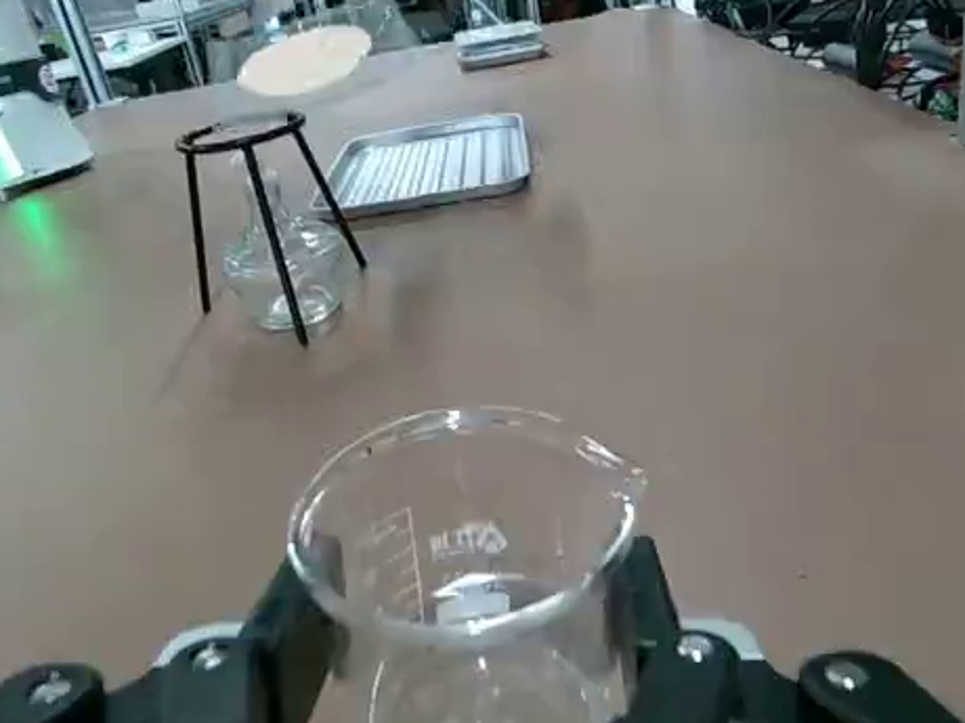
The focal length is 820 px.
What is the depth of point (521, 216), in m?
0.649
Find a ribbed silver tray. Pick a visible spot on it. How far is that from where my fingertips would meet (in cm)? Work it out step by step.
Where the fingertips would meet: at (480, 564), depth ≈ 15.6 cm
Ribbed silver tray: at (464, 160), depth ≈ 79.0 cm
Forward = object depth − fingertip depth = 79.0 − 15.6 = 63.4 cm
Right of the fingertips ≈ -5.0 cm
Down from the fingertips ≈ -17.1 cm
Straight-line distance = √(forward² + right² + down²) = √(63.4² + (-5.0)² + (-17.1)²) = 65.9 cm
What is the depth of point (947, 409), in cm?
34.8
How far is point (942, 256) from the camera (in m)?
0.475
